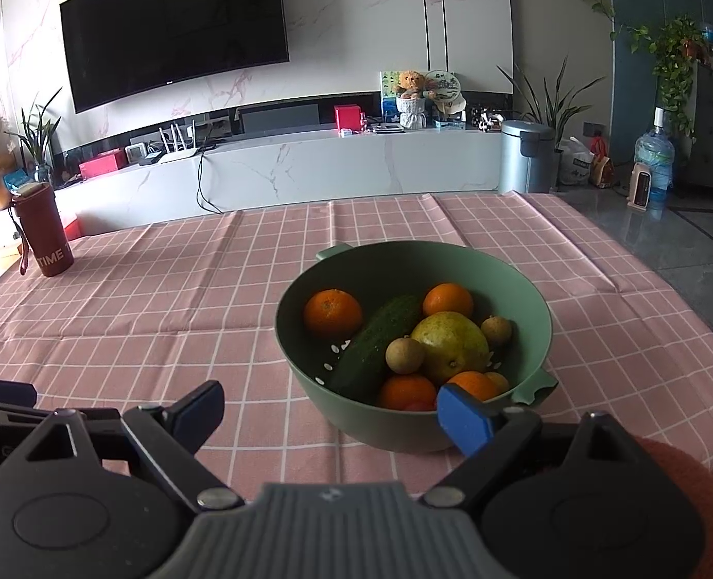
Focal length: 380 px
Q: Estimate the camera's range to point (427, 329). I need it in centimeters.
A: Approx. 27.6 centimeters
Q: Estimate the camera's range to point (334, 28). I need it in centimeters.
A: Approx. 157.5 centimeters
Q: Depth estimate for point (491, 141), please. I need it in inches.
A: Approx. 68.5 inches
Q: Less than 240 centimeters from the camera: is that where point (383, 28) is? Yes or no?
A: Yes
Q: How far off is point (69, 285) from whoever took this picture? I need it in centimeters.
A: Approx. 48.6 centimeters
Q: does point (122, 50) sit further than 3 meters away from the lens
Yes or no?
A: No
